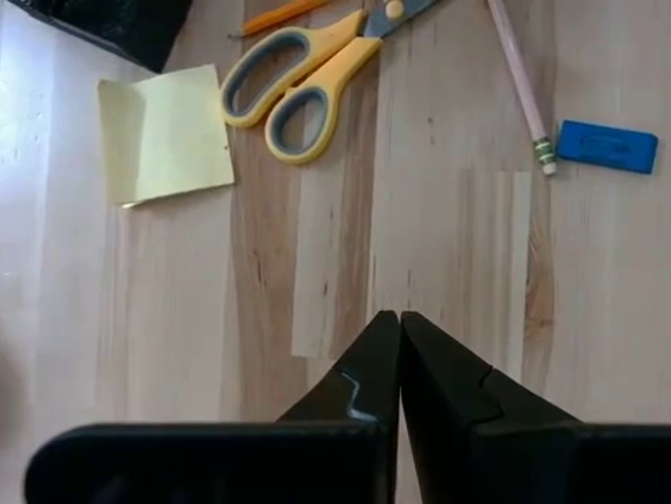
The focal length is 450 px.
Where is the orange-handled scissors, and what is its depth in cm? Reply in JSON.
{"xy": [338, 51], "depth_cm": 26.4}
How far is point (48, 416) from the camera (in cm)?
29.6
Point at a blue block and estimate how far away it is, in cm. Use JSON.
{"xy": [593, 144], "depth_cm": 23.8}
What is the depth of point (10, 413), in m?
0.30
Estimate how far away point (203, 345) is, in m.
0.28
